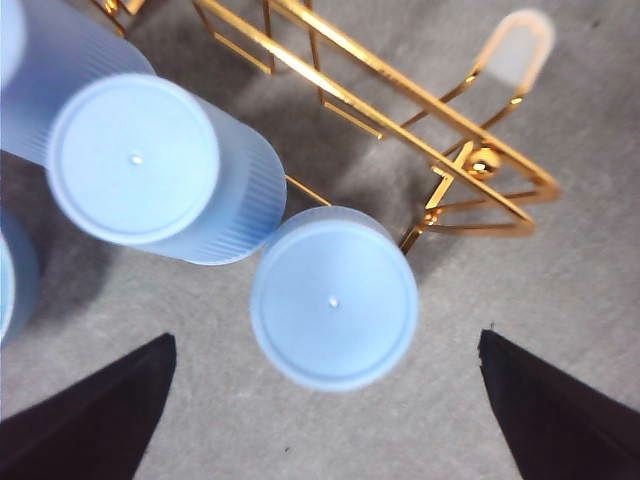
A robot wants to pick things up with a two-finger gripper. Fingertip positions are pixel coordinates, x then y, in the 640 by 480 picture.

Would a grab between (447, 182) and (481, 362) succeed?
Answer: No

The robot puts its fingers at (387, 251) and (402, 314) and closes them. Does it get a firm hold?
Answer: No

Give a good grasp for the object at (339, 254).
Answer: [[235, 292], [434, 293]]

